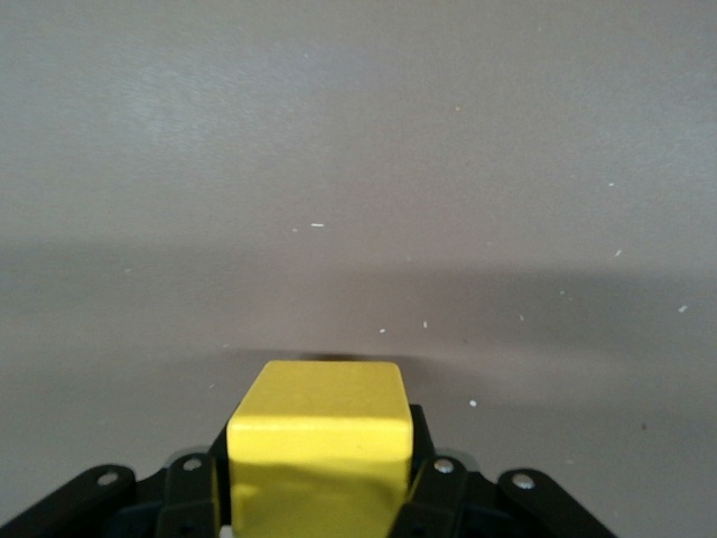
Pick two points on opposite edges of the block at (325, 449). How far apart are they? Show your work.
Actual size ≈ 4.9 cm
Edge pixels: (227, 449), (411, 449)
Size in pixels = 411 − 227 = 184 px
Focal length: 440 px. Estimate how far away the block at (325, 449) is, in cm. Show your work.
Distance = focal length × actual size ÷ size in pixels = 440 × 4.9 ÷ 184 = 11.7 cm
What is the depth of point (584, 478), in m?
0.186
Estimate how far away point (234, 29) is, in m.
0.166
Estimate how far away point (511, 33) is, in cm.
16.0
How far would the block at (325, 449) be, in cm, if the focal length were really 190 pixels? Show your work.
Distance = focal length × actual size ÷ size in pixels = 190 × 4.9 ÷ 184 = 5.1 cm
